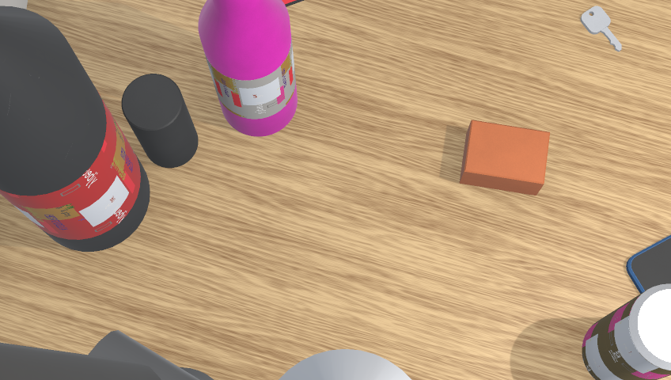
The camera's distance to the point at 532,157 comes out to 759 millimetres.
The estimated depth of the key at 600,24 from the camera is 820 millimetres.
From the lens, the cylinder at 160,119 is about 709 millimetres away.
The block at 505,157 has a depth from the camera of 759 millimetres.
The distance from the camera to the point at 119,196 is 706 millimetres.
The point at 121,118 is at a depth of 803 millimetres.
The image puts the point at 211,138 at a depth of 798 millimetres.
